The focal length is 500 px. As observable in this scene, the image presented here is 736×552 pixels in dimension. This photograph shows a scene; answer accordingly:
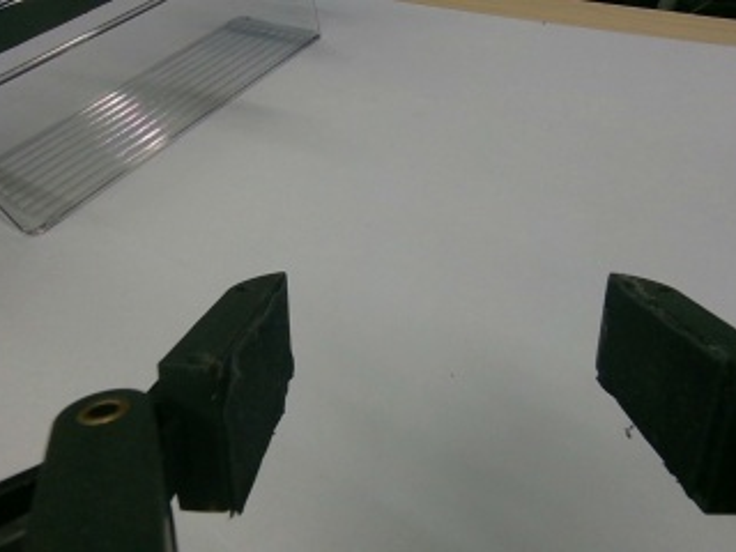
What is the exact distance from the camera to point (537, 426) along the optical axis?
0.168 meters

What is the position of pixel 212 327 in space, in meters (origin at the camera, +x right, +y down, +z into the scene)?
(-0.024, 0.008, 0.080)

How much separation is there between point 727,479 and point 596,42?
1.111 feet

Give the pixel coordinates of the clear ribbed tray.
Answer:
(109,127)

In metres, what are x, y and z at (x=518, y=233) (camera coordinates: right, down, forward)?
(0.070, -0.020, 0.227)

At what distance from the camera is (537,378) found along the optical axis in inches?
7.06

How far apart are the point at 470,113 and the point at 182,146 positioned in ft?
0.579

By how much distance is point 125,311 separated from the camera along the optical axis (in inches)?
9.11

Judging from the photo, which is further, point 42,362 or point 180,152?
point 180,152

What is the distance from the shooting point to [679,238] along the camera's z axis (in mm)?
211

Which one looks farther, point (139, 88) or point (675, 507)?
point (139, 88)

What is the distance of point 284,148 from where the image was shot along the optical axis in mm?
298

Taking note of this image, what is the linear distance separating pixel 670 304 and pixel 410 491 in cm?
11.0

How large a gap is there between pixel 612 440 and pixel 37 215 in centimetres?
30.5

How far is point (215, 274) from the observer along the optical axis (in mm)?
239

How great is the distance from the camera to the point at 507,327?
195 millimetres

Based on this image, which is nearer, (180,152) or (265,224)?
(265,224)

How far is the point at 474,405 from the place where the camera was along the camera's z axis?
0.580 feet
